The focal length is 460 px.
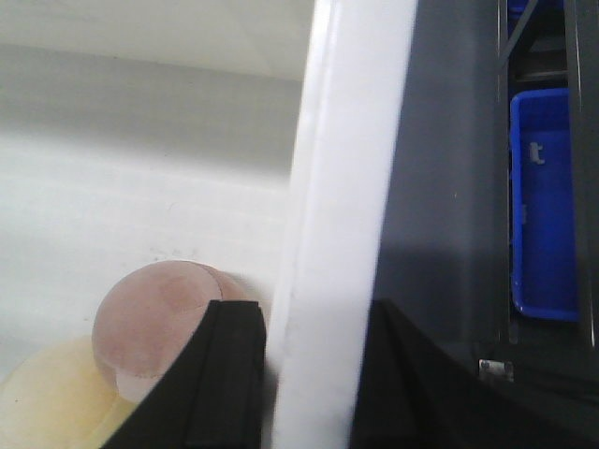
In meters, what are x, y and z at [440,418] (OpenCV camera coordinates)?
(0.020, 0.030, 0.067)

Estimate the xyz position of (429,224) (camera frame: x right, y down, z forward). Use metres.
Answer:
(0.319, 0.039, 1.137)

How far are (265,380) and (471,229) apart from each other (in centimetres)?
108.9

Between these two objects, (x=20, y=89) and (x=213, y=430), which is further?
(x=20, y=89)

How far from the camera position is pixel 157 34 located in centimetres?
27.9

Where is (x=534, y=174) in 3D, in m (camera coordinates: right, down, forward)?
(0.506, -0.075, 1.000)

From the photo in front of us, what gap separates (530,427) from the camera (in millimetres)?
65

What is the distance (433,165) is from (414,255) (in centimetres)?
22.9

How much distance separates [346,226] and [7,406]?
274mm

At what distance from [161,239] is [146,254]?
1.6 cm

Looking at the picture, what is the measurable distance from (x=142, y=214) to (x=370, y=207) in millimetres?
250

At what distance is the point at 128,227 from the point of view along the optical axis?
308 millimetres

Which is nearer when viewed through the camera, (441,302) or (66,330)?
(66,330)

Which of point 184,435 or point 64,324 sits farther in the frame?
point 64,324

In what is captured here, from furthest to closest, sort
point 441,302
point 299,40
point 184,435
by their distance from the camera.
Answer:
point 441,302, point 299,40, point 184,435

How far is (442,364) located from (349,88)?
0.172 ft

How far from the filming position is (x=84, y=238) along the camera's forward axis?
311mm

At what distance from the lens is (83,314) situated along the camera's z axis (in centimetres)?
31.1

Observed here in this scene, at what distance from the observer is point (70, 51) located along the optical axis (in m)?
0.352

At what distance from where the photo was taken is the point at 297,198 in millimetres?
89

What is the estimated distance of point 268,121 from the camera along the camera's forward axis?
32.2cm

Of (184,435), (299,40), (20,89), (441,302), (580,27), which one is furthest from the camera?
(441,302)

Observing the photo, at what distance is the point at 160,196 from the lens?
1.013 ft
